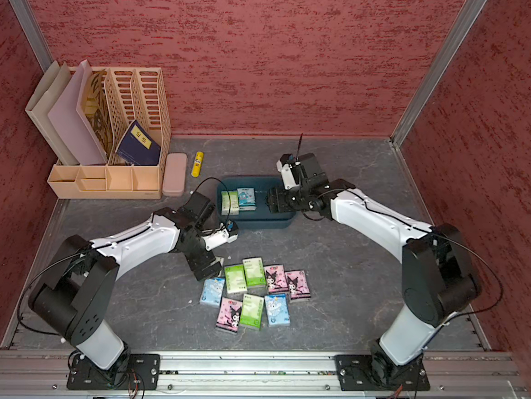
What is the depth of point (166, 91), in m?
1.121
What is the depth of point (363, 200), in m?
0.615
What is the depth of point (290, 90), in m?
1.121
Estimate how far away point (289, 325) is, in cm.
81.5
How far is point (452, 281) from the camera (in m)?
0.489
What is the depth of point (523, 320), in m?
0.748
